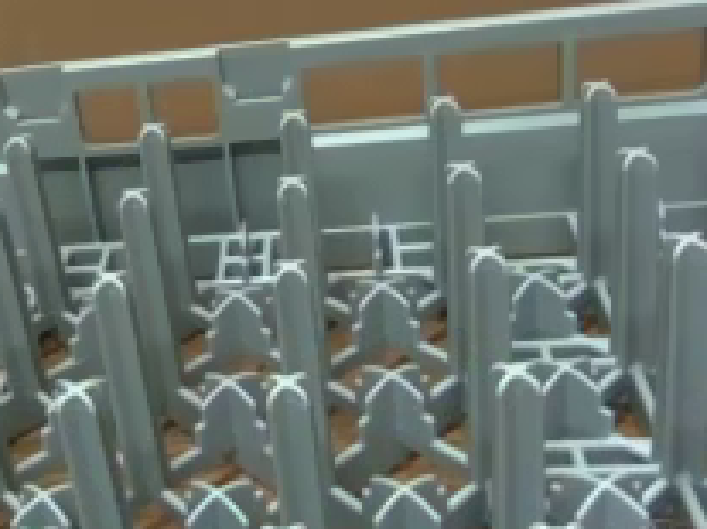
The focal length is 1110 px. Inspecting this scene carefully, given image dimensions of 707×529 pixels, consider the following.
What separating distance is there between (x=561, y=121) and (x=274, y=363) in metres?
0.151

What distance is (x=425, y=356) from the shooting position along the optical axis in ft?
1.357

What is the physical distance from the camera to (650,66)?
0.505m

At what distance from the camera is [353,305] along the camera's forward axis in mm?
437

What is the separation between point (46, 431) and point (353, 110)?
12.39 inches

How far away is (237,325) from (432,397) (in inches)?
3.03

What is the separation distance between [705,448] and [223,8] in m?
0.347

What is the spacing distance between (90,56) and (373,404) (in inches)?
12.55

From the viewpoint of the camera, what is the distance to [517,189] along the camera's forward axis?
0.479 meters

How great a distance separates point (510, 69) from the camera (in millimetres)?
611

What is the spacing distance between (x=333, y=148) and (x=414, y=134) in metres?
0.033

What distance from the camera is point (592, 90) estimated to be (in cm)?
43.1

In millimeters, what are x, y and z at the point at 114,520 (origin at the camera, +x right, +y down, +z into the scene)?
(-63, 68, 292)

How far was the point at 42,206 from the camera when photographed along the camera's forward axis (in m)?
0.423

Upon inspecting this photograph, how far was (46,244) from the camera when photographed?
16.86 inches

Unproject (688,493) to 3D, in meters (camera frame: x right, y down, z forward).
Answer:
(0.091, 0.064, 0.350)

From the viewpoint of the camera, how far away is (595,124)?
437 millimetres

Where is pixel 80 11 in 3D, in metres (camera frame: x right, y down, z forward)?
(-0.148, -0.138, 0.587)
